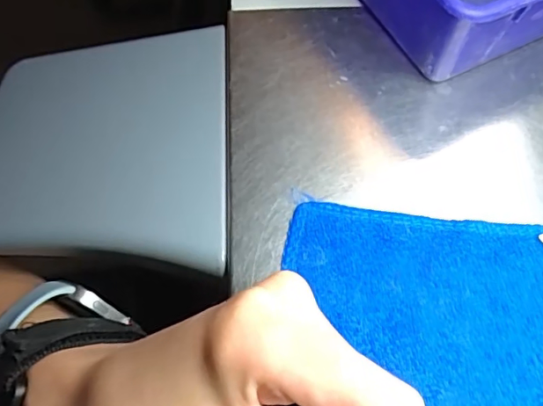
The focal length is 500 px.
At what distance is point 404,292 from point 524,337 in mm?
54

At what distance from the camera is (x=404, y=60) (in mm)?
279

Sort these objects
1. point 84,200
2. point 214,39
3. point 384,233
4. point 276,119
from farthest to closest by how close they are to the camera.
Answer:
point 84,200 → point 214,39 → point 276,119 → point 384,233

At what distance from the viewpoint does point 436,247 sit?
23.0 cm

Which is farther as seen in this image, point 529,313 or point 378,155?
point 378,155

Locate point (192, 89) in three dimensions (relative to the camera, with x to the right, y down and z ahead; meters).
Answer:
(-0.052, -0.077, 0.340)

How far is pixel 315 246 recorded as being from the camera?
23.5 centimetres

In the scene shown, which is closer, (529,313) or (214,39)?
(529,313)

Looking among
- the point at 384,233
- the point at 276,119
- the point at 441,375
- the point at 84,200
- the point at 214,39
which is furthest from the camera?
the point at 84,200

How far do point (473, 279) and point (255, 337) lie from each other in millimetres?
125

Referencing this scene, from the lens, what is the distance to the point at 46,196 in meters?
0.36

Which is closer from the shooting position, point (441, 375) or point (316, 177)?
point (441, 375)

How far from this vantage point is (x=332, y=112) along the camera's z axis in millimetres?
266

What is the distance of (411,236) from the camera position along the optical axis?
233 millimetres

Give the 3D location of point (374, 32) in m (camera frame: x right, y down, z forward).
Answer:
(0.061, -0.102, 0.289)

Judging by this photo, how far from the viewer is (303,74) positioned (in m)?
0.28

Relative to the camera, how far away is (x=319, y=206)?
0.24m

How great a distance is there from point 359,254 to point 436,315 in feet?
0.14

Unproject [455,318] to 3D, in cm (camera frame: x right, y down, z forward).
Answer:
(8.0, 5.0, 21.7)

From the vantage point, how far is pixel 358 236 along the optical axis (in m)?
0.24

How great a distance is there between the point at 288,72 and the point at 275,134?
0.04 metres

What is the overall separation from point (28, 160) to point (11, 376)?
0.18 meters

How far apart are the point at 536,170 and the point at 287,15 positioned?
0.554ft
